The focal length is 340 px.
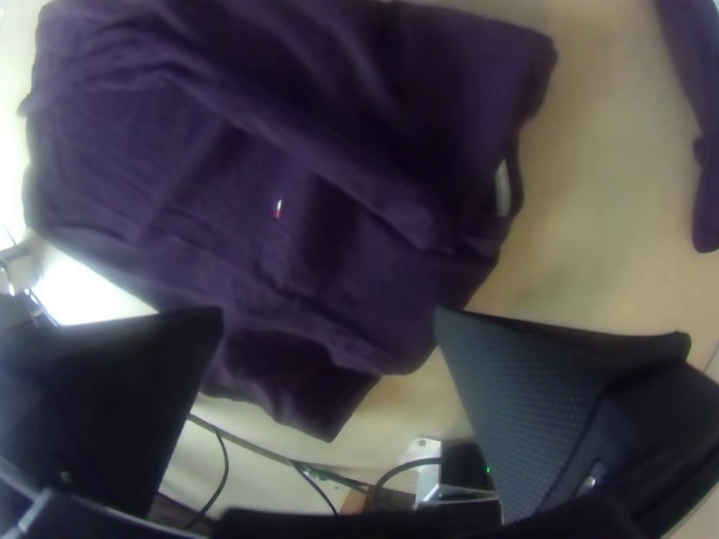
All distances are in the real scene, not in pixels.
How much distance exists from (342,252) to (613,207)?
0.202 meters

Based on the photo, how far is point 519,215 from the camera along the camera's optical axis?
21.5cm

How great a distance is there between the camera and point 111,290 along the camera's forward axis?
329 mm

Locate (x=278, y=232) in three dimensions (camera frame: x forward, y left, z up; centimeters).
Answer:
(23.6, 5.7, 2.6)

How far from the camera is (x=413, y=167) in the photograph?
17.4cm

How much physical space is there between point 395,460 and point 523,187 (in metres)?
0.287

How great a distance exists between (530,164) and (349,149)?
4.88 inches

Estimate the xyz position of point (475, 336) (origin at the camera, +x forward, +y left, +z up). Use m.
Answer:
(0.086, -0.031, -0.018)

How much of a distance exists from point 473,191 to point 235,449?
0.403 metres

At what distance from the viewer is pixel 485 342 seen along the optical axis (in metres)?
0.081

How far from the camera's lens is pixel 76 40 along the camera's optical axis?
0.215 meters

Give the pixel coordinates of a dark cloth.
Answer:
[708, 131]

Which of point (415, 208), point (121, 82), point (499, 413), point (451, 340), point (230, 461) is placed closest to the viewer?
point (499, 413)

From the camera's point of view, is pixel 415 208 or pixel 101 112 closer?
pixel 415 208

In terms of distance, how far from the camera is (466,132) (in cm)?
16.3

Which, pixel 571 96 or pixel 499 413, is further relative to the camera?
pixel 571 96

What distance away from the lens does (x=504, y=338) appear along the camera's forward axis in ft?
0.237

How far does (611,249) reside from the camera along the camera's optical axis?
20.7cm
